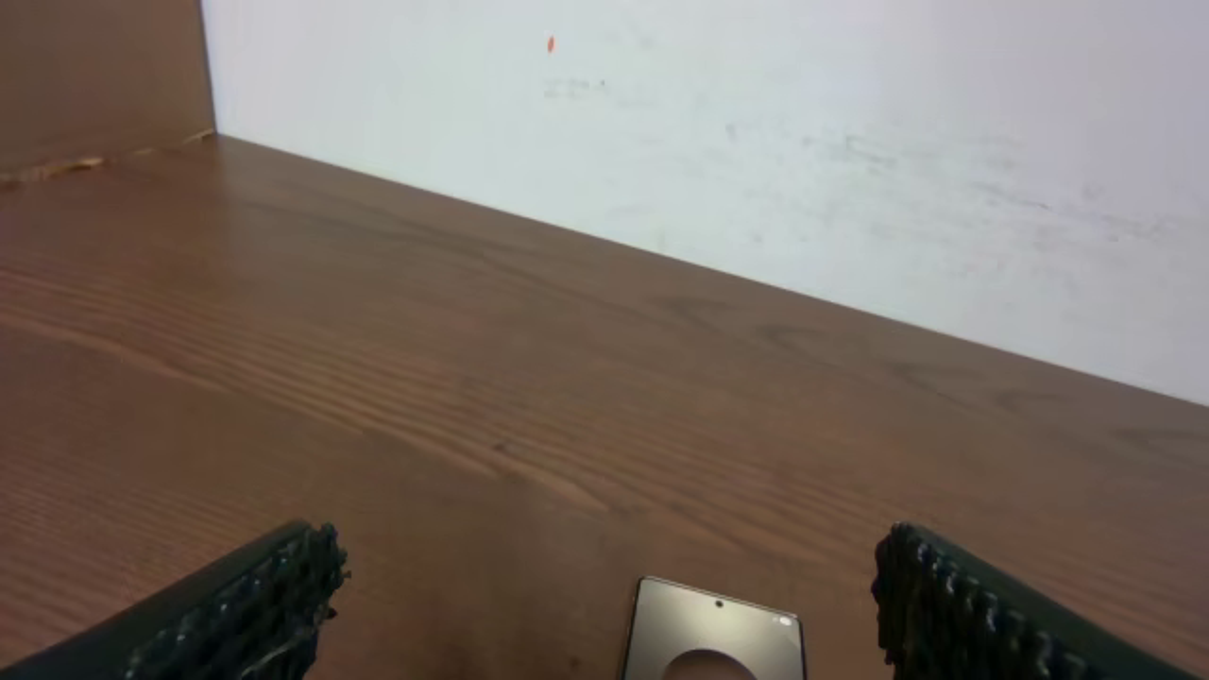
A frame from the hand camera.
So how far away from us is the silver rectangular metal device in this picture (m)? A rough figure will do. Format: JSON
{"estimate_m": 0.27}
